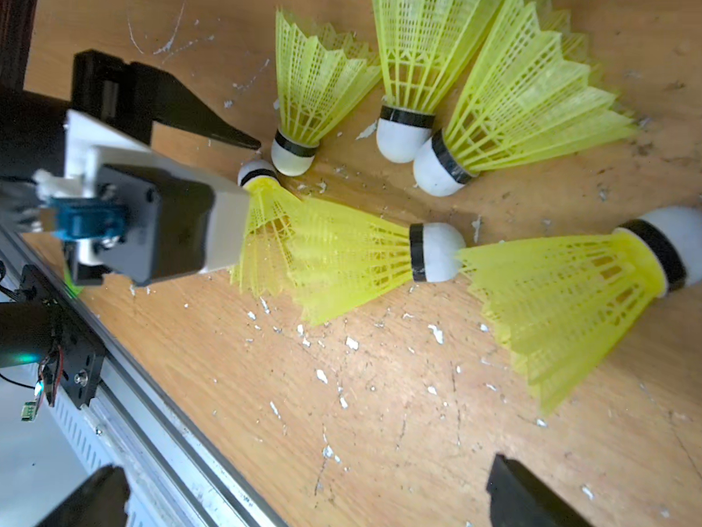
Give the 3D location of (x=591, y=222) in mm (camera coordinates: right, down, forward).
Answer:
(95, -16, 175)

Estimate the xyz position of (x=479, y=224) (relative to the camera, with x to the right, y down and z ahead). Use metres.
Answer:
(0.058, -0.017, 0.194)

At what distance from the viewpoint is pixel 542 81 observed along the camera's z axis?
14.0 cm

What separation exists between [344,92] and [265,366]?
0.164 m

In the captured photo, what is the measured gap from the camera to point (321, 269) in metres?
0.199

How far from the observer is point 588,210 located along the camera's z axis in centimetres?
17.5

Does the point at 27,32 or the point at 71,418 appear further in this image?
the point at 27,32

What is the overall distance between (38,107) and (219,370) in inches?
7.40

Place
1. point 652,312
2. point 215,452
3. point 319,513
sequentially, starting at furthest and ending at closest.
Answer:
point 215,452 > point 319,513 > point 652,312

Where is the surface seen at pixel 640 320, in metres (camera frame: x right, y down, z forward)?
(0.108, 0.020, 0.167)

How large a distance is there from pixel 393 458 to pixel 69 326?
347 mm

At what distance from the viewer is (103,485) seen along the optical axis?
0.272ft

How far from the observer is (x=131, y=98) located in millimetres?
174

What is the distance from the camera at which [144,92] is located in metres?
0.176

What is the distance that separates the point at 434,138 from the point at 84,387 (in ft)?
1.243

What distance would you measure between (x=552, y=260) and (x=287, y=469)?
18.9cm

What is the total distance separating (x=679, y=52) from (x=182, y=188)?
0.611 ft

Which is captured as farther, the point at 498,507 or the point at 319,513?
the point at 319,513

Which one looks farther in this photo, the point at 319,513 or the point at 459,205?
the point at 319,513

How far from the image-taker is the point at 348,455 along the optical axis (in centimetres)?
22.4

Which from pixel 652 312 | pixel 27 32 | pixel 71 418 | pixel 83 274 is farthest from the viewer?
pixel 27 32

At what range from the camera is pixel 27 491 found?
42.4cm

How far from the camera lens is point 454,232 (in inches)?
7.48
